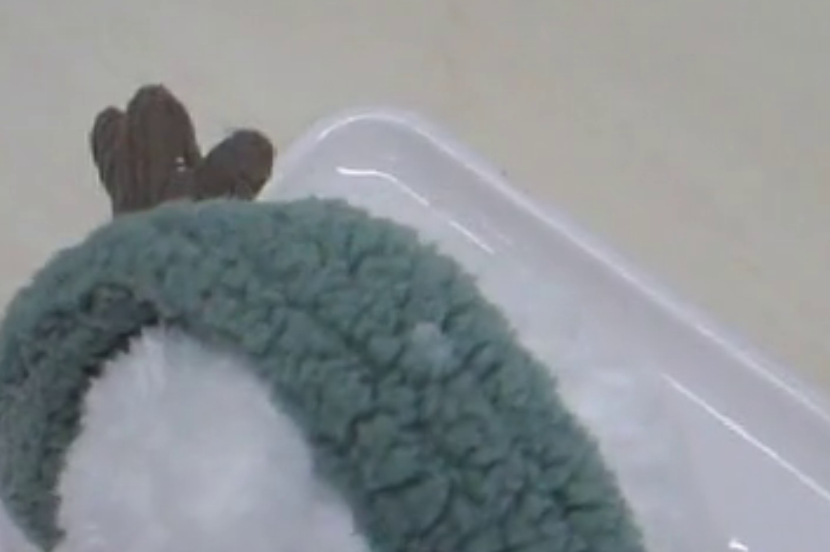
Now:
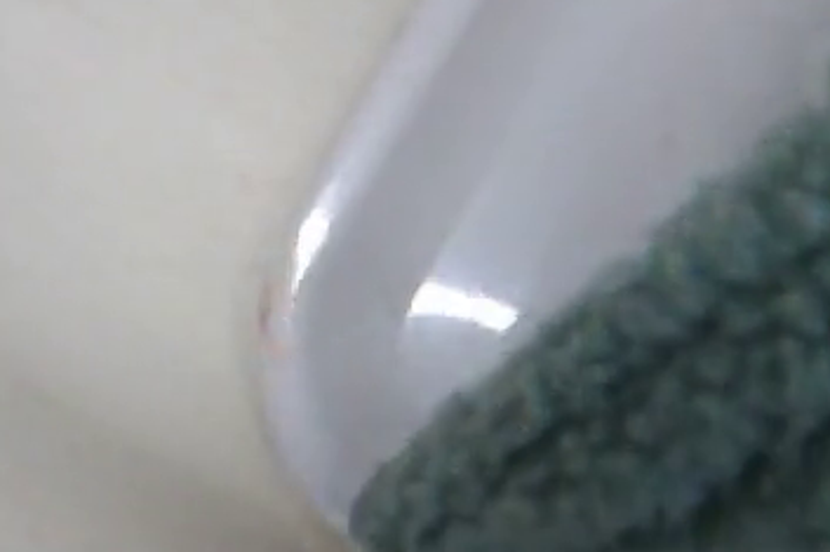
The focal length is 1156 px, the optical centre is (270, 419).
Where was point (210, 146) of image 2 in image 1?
out of view
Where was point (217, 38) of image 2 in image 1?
out of view
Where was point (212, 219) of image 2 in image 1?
out of view
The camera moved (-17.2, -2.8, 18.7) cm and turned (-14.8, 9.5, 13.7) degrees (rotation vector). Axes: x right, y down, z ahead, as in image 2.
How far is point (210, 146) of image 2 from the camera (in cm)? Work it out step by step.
Match in image 1: out of view, so can't triangulate
Depth ≈ 16.4 cm
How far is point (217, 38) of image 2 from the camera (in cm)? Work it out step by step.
Match in image 1: out of view, so can't triangulate
Depth ≈ 16.3 cm
